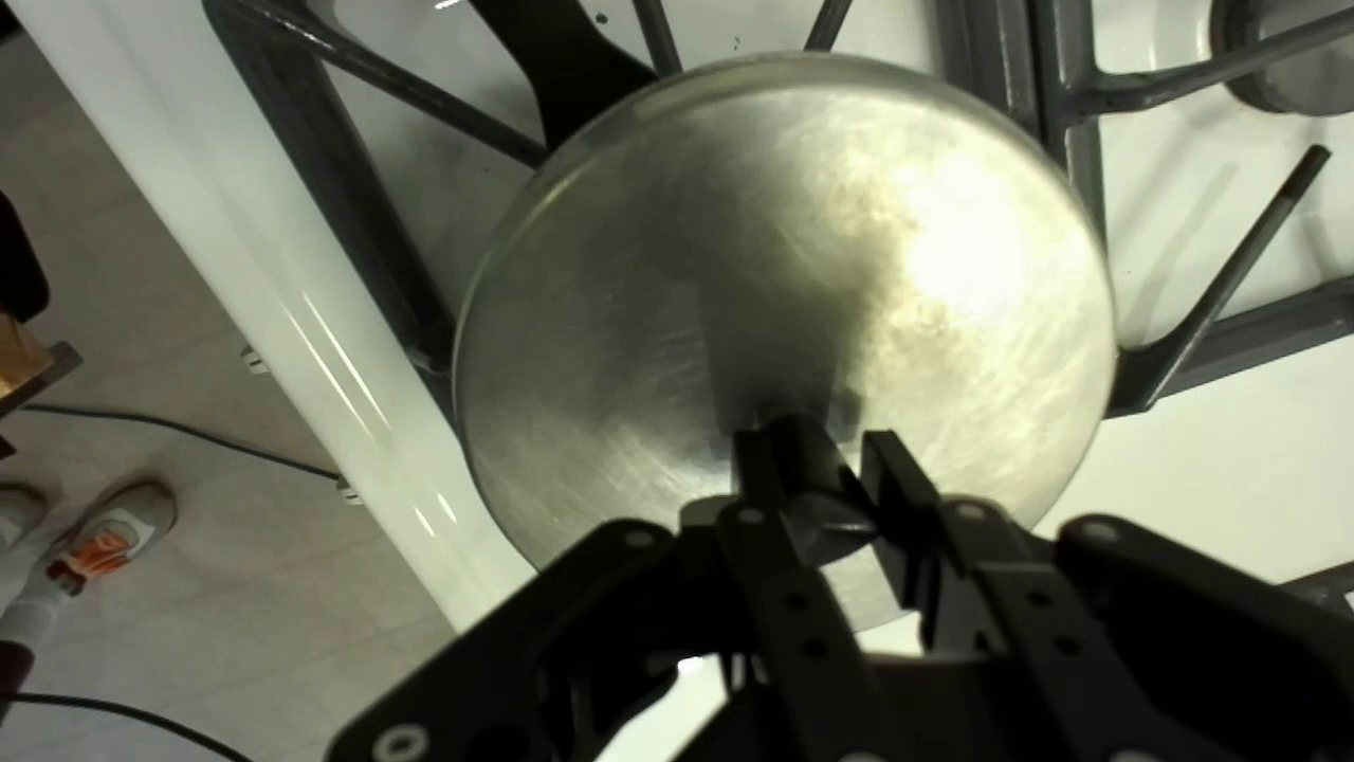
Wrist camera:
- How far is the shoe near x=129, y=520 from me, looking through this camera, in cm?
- about 131.3 cm
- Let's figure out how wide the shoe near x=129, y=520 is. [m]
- about 0.117 m
